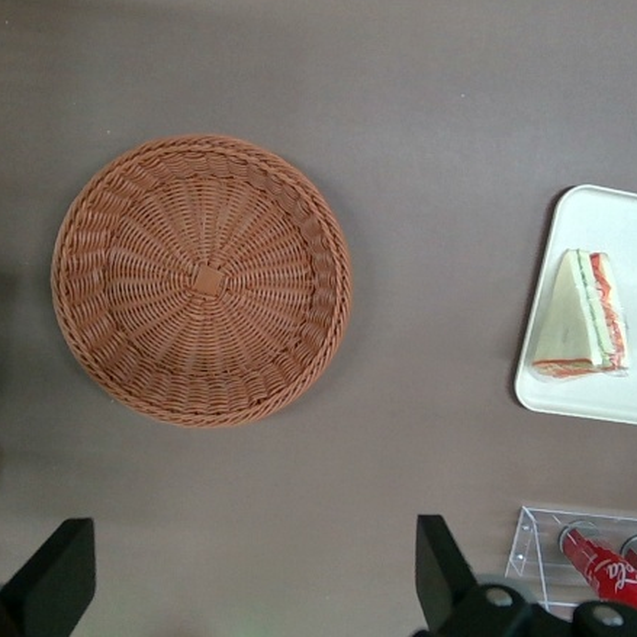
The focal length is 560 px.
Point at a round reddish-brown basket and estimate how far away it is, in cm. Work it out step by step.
Location: (200, 280)
Edges: (52, 280), (350, 280)
Size in the image = 350 - 52 = 298 px
Actual size ~ 28.9 cm
Depth = focal length * actual size / size in the image = 560 * 28.9 / 298 = 54.3 cm
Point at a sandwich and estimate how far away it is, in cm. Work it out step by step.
Location: (581, 335)
Edges: (544, 314), (620, 314)
Size in the image = 620 - 544 = 76 px
Actual size ~ 7.8 cm
Depth = focal length * actual size / size in the image = 560 * 7.8 / 76 = 57.5 cm
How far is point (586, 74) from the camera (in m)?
0.604
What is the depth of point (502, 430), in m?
0.673
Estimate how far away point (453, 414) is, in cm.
66.4
